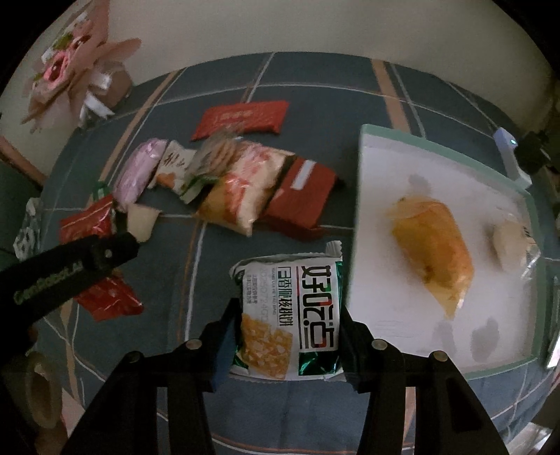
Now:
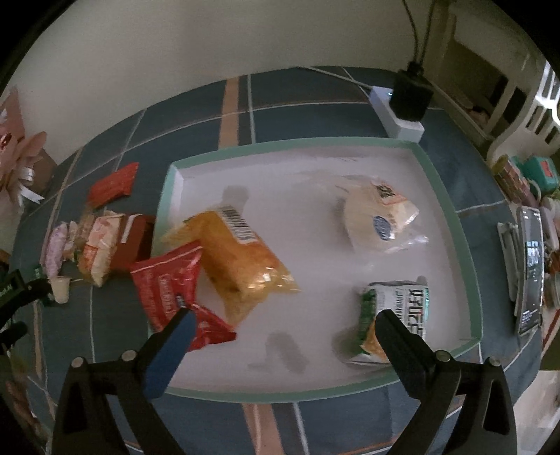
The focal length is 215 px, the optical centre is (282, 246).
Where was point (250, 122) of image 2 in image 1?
[414, 115]
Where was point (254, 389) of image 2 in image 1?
hidden
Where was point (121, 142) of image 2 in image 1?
[247, 76]
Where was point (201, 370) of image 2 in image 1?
hidden
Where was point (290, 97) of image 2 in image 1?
[440, 106]
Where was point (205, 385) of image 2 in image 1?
hidden
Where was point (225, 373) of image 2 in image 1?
hidden
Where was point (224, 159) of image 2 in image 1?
[413, 145]
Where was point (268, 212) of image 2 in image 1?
hidden
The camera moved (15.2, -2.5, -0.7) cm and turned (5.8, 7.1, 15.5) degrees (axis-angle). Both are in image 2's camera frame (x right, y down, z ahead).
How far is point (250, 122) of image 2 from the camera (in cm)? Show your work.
Match in image 1: (414, 115)
Lens distortion: too large to triangulate
Estimated depth ≈ 26.7 cm
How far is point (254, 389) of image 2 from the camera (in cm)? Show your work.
Match in image 1: hidden, so can't triangulate
Estimated depth ≈ 15.2 cm
